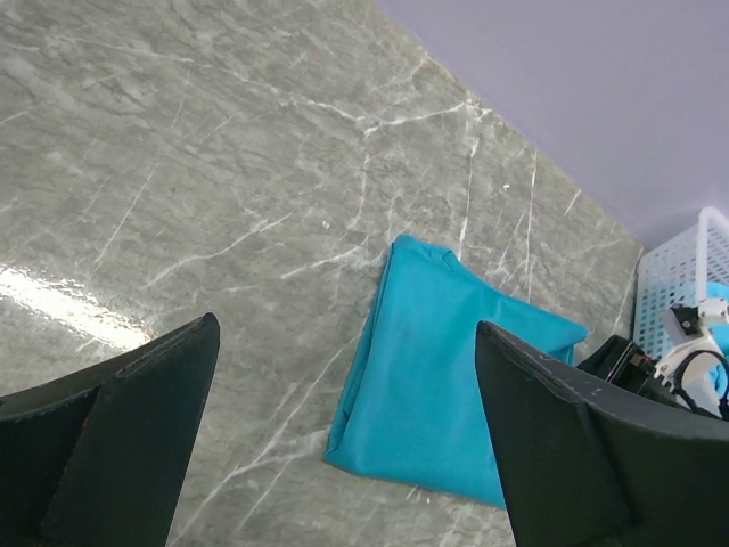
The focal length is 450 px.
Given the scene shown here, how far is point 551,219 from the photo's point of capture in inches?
22.20

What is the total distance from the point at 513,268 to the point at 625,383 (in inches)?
7.12

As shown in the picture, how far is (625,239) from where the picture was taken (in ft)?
2.103

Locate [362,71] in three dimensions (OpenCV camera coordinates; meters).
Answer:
(0.000, -0.213, 0.461)

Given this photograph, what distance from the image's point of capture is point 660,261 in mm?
602

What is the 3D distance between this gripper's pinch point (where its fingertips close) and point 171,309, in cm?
21.2

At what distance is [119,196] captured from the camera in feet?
1.036

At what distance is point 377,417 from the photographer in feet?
1.164

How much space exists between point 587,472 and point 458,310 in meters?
0.343

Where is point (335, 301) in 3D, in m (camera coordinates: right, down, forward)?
(-0.024, 0.021, 0.384)

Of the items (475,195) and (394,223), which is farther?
(475,195)

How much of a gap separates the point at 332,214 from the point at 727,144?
45.8cm

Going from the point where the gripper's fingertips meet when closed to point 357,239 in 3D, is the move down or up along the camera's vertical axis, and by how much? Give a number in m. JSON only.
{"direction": "up", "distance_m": 0.051}

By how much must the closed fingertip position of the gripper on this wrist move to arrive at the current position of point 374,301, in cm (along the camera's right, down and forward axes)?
(1.6, 0.5, 25.3)

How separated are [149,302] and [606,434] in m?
0.305

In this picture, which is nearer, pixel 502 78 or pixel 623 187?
pixel 502 78

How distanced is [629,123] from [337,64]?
346 mm

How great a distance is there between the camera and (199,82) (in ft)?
1.206

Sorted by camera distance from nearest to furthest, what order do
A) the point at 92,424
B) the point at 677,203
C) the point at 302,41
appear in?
the point at 92,424
the point at 302,41
the point at 677,203

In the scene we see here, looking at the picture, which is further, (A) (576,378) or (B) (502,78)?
(B) (502,78)

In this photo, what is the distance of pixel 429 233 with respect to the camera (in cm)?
45.5

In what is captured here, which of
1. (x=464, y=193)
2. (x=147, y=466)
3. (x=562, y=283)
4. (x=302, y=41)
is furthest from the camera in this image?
(x=562, y=283)

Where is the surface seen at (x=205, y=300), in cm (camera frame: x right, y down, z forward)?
(-11.6, 1.8, 32.9)

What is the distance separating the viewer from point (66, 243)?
293 mm

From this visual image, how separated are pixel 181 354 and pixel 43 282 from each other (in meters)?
0.224

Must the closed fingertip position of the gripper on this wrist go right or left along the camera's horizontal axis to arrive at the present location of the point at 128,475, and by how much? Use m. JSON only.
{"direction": "left", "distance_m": 0.044}

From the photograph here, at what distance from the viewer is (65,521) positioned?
0.248 feet
